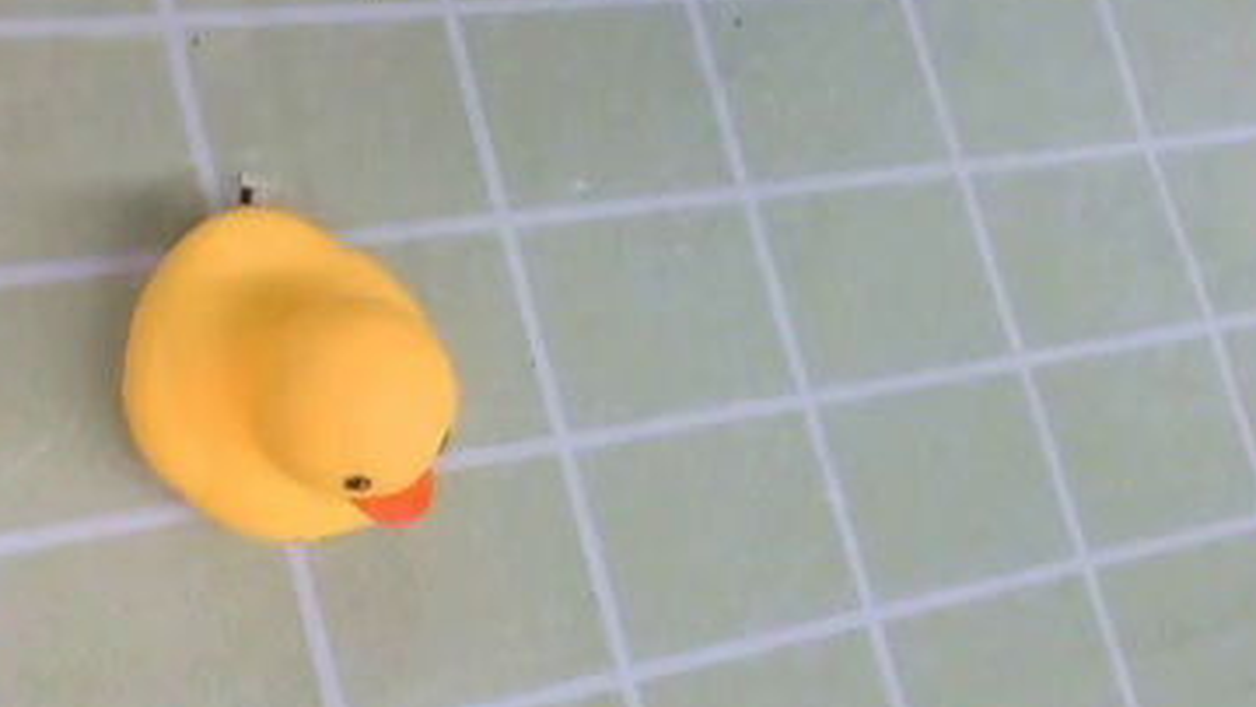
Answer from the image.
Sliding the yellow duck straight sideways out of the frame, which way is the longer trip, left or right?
right
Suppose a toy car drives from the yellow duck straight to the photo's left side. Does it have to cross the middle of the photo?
no
